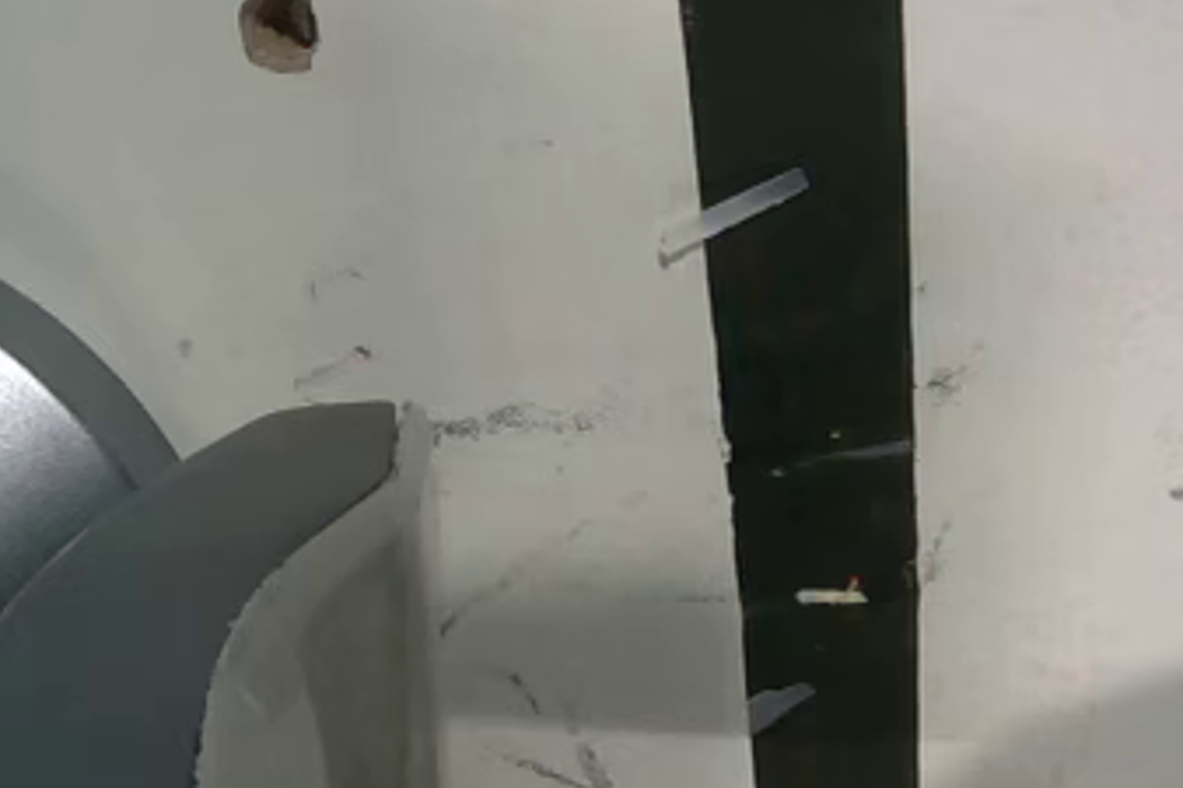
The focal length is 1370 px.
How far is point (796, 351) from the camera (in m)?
0.15
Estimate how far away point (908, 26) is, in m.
0.13
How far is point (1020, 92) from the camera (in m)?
0.13
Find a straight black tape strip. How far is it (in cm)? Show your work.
Position in the image: (817, 411)
Endpoints: (723, 409), (912, 404)
Size in pixels = sqrt((912 - 723)**2 + (409 - 404)**2) = 189 px
True size ~ 2.0 cm
Distance from the camera = focal length * true size / size in pixels = 1370 * 2.0 / 189 = 14.5 cm
